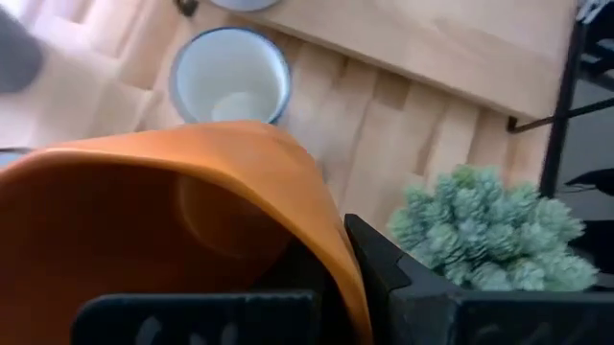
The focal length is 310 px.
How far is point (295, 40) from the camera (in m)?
0.35
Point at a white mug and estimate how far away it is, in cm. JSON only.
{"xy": [228, 71], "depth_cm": 24.9}
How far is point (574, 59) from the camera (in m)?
0.36
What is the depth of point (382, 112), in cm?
35.2
